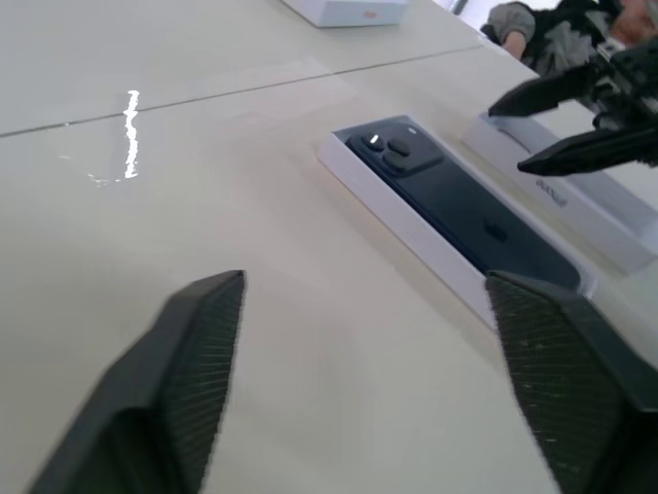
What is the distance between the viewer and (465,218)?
234 mm

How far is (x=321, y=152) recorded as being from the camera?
0.25 meters

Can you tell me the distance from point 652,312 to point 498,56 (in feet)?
1.51

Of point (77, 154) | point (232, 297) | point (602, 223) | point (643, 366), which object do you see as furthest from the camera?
point (602, 223)

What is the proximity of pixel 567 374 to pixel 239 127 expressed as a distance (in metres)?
0.22

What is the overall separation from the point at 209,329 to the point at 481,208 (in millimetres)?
215

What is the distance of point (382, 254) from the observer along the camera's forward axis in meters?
0.22

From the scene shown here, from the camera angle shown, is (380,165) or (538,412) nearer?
(538,412)

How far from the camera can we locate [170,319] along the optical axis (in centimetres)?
7.2

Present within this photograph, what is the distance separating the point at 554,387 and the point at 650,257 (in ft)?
1.03

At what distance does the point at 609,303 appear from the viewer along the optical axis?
0.28 m

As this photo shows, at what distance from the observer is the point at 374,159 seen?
0.24 meters

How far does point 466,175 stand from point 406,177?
0.188ft

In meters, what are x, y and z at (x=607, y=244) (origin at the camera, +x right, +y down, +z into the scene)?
(0.226, -0.004, 0.323)

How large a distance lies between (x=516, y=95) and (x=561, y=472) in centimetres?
31.5

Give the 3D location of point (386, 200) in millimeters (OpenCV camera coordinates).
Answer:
(33, -28, 232)

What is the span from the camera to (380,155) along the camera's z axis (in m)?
0.24

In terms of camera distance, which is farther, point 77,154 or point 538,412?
point 77,154

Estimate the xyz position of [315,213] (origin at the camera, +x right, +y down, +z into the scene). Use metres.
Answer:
(-0.007, -0.019, 0.222)

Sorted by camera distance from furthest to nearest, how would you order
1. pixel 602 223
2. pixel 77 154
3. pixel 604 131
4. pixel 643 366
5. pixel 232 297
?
pixel 602 223
pixel 604 131
pixel 77 154
pixel 232 297
pixel 643 366

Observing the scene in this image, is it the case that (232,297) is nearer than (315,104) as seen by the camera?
Yes

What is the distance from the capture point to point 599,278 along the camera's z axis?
29.9 cm

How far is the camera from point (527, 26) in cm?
107.7
